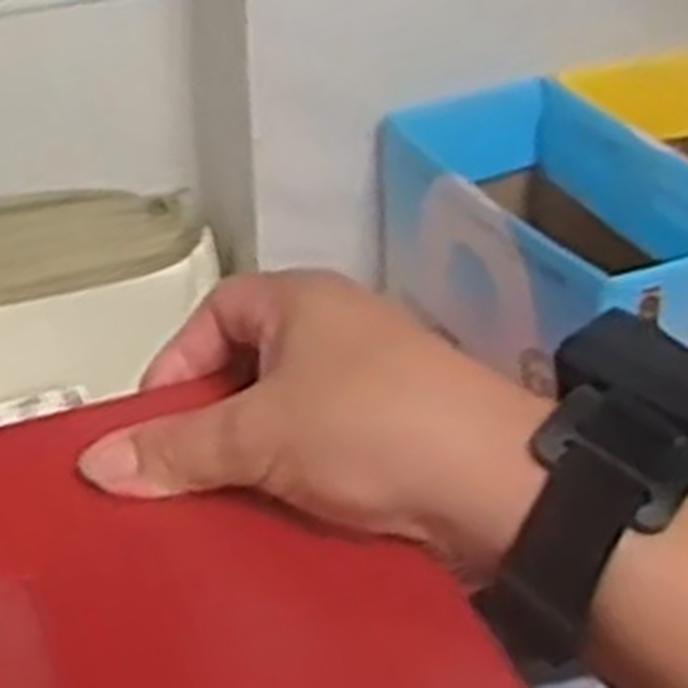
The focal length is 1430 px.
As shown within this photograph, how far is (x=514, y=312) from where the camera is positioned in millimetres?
761

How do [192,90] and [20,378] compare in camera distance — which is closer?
[20,378]

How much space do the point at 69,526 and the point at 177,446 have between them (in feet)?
0.121

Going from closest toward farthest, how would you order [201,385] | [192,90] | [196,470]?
1. [196,470]
2. [201,385]
3. [192,90]

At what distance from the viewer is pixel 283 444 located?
0.377 meters

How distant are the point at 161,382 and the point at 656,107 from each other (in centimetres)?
61.3

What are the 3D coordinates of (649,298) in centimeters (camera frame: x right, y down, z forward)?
(14.0, -2.2, 68.3)

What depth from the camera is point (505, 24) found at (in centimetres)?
87.5

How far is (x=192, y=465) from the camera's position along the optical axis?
396mm

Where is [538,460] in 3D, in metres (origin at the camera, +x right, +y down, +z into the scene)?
(0.046, 0.027, 0.354)

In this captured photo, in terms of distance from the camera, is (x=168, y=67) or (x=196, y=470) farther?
(x=168, y=67)

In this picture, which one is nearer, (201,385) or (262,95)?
(201,385)

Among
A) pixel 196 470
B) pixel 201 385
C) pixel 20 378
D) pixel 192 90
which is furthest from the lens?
pixel 192 90

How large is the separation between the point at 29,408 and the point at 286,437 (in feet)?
1.554

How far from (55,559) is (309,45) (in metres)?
0.483

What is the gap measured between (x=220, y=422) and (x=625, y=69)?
63.9 cm

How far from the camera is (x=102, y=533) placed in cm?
39.5

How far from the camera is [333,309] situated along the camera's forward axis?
15.47 inches

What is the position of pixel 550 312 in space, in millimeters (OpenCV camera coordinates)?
(101, -17, 728)

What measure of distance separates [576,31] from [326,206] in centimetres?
19.6

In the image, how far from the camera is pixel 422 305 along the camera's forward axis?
0.862 m

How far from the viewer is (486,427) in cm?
35.9

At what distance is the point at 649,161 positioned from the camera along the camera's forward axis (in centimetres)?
80.7
